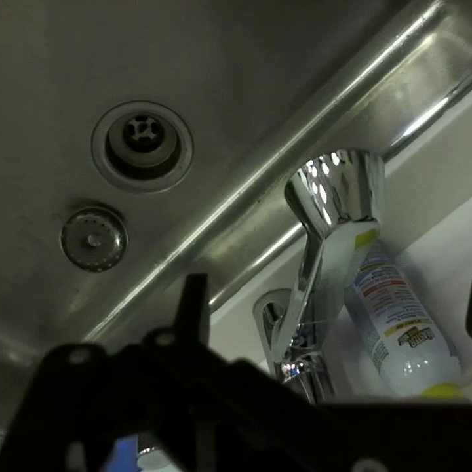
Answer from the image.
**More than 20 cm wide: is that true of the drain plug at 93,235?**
nope

